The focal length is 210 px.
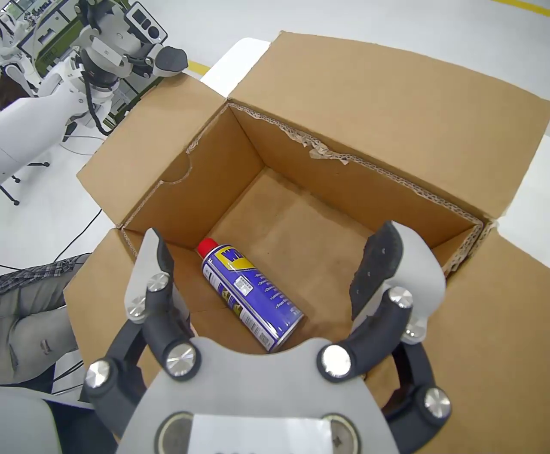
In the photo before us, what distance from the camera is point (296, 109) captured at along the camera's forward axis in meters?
0.218

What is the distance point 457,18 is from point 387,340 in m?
2.043

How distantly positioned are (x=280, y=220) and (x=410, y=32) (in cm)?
167.5

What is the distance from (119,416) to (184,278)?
236 mm

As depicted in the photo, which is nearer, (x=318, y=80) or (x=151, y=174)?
(x=318, y=80)

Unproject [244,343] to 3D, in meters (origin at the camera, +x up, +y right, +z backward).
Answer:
(-0.148, -0.030, -0.243)

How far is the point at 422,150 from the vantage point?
159 mm

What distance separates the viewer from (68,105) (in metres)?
0.304

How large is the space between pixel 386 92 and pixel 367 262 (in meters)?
0.182

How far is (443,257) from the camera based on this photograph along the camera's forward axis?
0.513 feet

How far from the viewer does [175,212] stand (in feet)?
0.998

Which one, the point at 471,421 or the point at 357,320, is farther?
the point at 471,421

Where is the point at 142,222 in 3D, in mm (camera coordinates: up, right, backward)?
(-3, -174, -276)

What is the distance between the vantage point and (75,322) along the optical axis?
9.06 inches

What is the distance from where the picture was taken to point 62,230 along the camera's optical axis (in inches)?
61.16

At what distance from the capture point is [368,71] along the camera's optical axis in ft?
0.653

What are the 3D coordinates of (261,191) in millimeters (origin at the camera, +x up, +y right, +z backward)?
(56, -14, -387)

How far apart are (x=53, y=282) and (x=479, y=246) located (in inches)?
40.68

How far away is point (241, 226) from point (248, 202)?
0.047 m

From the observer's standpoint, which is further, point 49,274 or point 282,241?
point 49,274

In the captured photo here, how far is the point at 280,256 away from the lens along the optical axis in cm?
33.7

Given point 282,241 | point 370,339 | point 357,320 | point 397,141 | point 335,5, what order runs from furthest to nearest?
point 335,5
point 282,241
point 397,141
point 357,320
point 370,339

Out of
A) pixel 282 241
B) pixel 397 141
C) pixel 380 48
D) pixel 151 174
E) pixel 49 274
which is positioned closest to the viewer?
pixel 397 141
